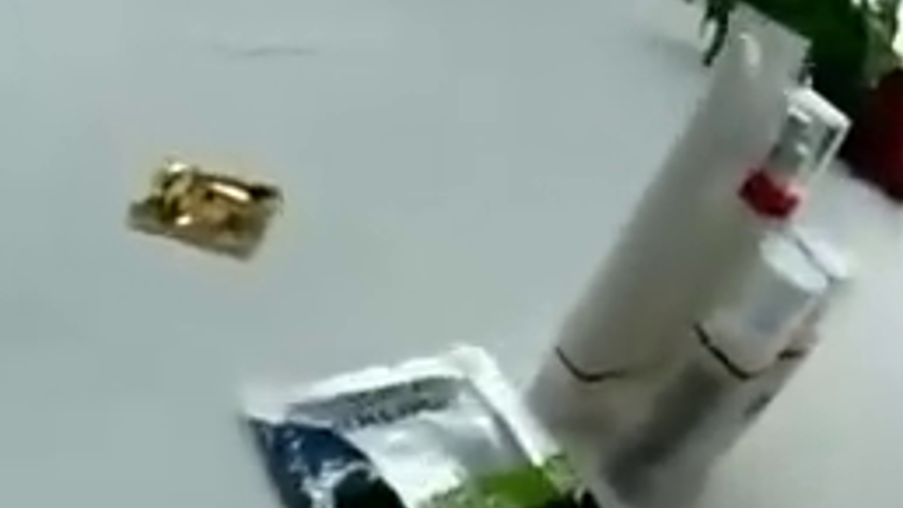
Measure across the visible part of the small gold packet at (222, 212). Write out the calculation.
Actual span ≈ 6.1 cm
Opposite edges: (149, 193), (268, 225)
Span in pixels = √((268 − 149)² + (225 − 193)²) = 123 px
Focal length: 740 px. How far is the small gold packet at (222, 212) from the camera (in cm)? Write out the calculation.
Depth = focal length × actual span ÷ span in pixels = 740 × 6.1 ÷ 123 = 36.7 cm
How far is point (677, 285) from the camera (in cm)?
26.1
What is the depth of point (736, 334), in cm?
23.5
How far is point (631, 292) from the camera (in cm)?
26.4
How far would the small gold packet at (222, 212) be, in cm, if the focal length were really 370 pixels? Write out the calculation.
Depth = focal length × actual span ÷ span in pixels = 370 × 6.1 ÷ 123 = 18.3 cm
